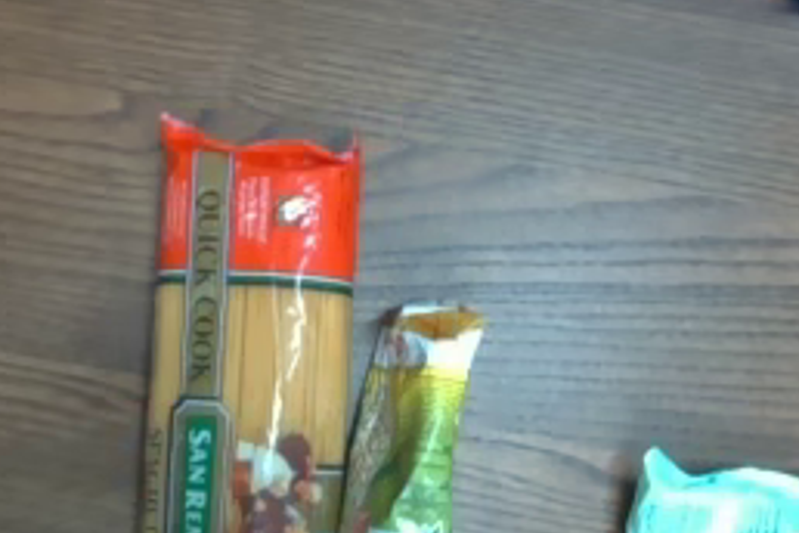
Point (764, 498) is 0.9 inches above the work surface.
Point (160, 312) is 0.7 inches above the work surface.
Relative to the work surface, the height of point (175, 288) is 0.9 inches.
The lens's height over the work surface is 17.5 inches.
